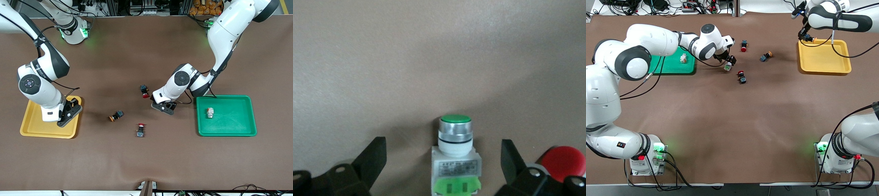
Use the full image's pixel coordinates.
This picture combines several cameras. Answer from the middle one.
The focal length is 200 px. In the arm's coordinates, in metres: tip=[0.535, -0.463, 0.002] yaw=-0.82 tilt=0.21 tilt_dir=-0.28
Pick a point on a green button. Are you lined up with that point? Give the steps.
Green button: at (455, 155)
Where the gripper would land: (444, 151)
Error right in the picture ≈ 0.007 m
Error up in the picture ≈ 0.002 m
Picture right, in the arm's axes = (cos(yaw), sin(yaw)) = (cos(-0.82), sin(-0.82)) = (0.682, -0.731)
Picture up, in the arm's axes = (-sin(yaw), cos(yaw)) = (0.731, 0.682)
Move = error right · picture right + error up · picture up = 0.007 · (0.682, -0.731) + 0.002 · (0.731, 0.682) = (0.006, -0.004) m
Goal = tip + move = (0.535, -0.463) + (0.006, -0.004) = (0.541, -0.467) m
Distance to move = √(0.006² + (-0.004)²) = 0.007 m
Lined up (within 0.02 m)? 0.007 < 0.02, so yes
